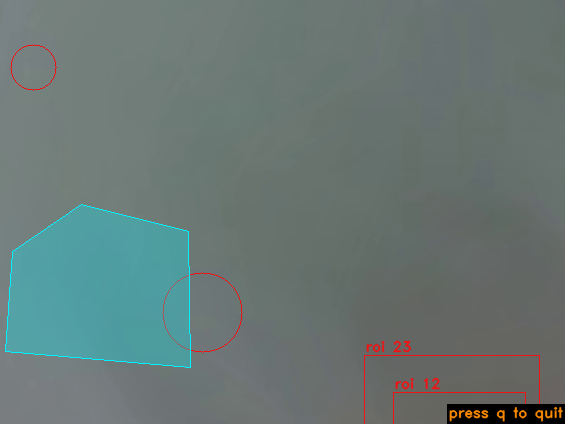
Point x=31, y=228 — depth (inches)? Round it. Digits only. 10
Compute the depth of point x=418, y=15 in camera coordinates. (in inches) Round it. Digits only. 11
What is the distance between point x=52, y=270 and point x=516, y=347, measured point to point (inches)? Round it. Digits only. 4
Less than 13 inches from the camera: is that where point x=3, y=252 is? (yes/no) yes
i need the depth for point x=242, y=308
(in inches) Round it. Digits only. 10
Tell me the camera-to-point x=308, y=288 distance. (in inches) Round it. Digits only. 10
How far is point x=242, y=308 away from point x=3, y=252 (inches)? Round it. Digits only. 2
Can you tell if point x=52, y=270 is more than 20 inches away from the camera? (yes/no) no
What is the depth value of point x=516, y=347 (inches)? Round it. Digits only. 10
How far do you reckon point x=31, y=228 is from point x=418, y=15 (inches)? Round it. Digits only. 4
